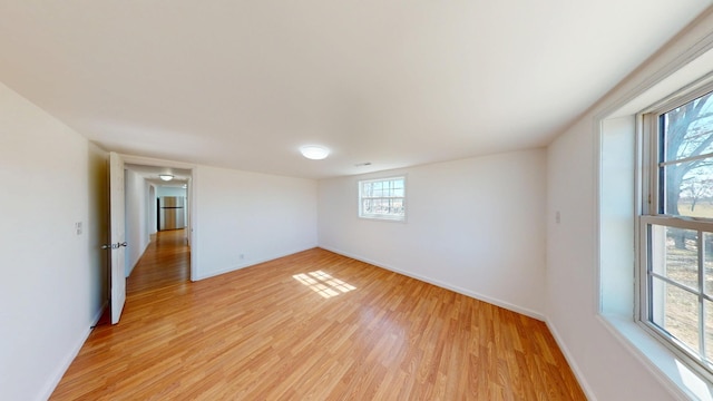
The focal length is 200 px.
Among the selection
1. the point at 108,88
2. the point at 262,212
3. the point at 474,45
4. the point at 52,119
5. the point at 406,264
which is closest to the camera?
the point at 474,45

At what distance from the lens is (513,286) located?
2.52 meters

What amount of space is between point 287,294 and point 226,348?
3.46 ft

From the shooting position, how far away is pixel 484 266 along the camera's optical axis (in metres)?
2.74

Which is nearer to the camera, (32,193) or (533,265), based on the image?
(32,193)

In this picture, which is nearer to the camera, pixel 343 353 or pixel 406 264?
pixel 343 353

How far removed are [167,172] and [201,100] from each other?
382 centimetres

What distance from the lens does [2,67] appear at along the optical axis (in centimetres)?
98

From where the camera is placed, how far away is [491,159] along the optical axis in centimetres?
267

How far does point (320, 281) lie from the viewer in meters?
3.35

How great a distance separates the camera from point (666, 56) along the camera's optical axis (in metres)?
0.89

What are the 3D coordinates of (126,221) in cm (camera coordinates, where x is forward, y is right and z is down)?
(370, -431, 39)

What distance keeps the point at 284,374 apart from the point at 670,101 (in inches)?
119

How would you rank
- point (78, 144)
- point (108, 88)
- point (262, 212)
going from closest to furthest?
point (108, 88), point (78, 144), point (262, 212)

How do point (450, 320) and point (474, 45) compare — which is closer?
point (474, 45)

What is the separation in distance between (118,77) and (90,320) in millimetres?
2721

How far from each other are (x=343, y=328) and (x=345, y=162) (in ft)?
7.41

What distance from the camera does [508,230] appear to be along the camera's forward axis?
2570mm

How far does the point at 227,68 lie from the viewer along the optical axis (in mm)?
1003

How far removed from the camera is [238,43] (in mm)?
846

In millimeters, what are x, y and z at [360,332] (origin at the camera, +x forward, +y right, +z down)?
(2092, 41, 1397)

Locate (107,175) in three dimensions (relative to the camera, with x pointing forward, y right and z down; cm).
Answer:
(262, -330, -33)

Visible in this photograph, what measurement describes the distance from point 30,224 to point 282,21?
7.03 feet
